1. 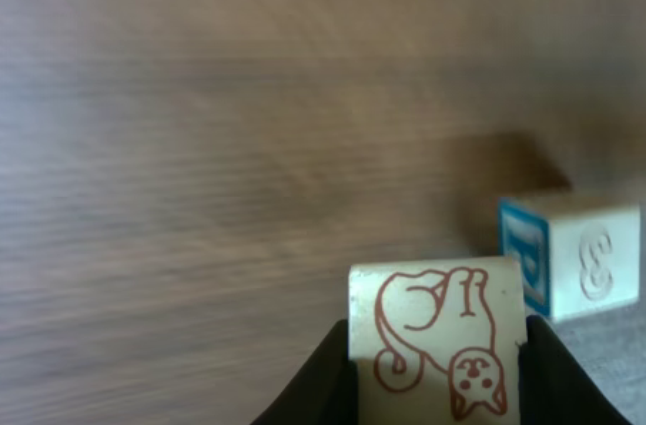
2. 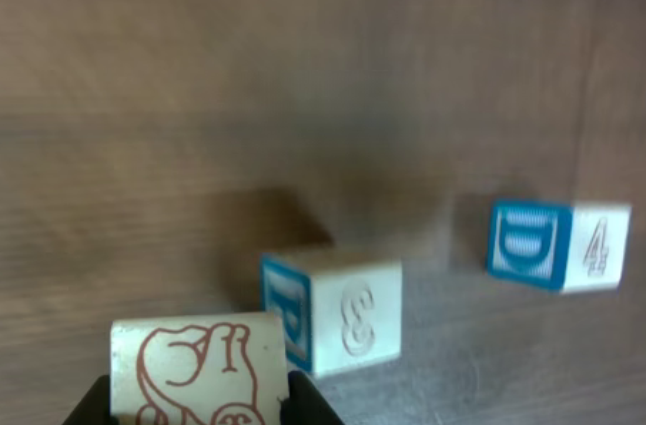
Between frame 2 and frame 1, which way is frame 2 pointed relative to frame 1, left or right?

Right.

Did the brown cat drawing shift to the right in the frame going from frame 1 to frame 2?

No.

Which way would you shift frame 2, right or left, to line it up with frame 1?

Right.

